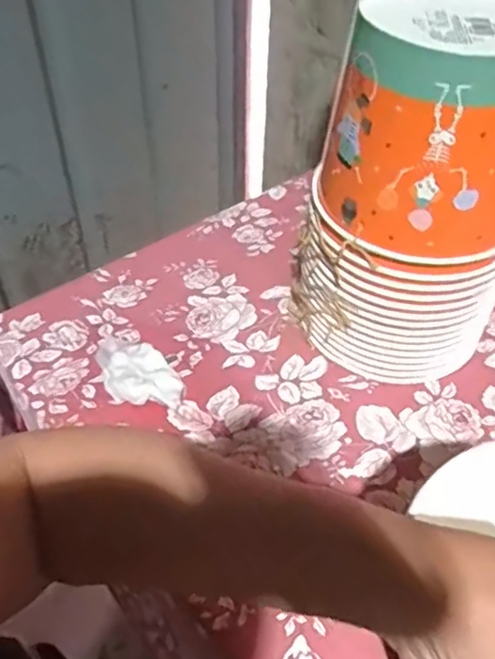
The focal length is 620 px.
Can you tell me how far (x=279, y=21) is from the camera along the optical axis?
130.3 cm

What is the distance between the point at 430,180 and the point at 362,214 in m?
0.054

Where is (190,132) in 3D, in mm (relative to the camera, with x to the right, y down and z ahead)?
(-128, -447, 1433)

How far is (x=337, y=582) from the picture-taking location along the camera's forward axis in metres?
0.246

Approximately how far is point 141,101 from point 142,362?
0.976m

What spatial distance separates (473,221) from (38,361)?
0.363 m

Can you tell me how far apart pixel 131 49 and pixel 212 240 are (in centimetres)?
80.7

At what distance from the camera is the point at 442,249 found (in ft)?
1.395

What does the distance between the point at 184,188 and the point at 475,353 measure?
1.077 m

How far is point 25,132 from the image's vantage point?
1227mm

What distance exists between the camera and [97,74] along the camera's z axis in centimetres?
126.0

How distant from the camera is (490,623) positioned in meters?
0.200

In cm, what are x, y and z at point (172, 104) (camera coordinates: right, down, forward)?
(-16.5, -49.3, 138.3)

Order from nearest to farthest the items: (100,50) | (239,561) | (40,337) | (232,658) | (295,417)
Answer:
(239,561)
(232,658)
(295,417)
(40,337)
(100,50)

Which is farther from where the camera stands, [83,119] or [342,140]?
[83,119]

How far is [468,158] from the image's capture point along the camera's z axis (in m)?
0.381

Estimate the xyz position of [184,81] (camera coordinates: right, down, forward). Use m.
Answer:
(-0.137, -0.541, 1.377)

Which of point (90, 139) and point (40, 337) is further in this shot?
point (90, 139)

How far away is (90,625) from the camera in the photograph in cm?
116.3

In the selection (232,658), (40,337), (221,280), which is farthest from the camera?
(221,280)

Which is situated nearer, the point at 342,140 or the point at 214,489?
the point at 214,489

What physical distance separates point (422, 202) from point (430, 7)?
0.423 feet

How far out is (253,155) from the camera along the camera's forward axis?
1.482 m
